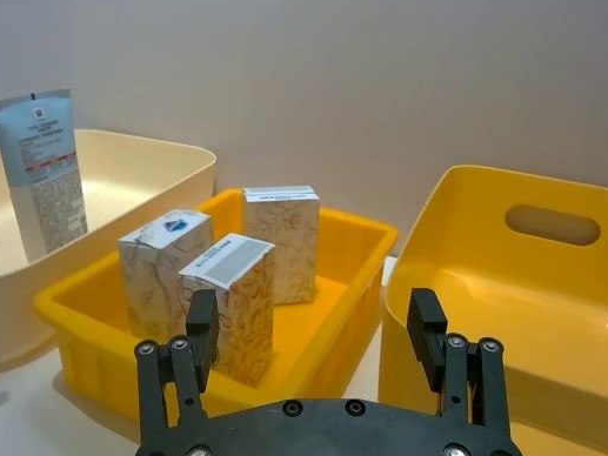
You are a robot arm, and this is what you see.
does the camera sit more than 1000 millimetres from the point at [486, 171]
Nope
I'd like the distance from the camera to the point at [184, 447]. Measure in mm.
110
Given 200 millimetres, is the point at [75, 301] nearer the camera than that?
Nope
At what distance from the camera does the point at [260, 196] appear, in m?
0.373
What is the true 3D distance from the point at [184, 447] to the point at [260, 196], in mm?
274
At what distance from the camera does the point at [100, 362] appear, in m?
0.272
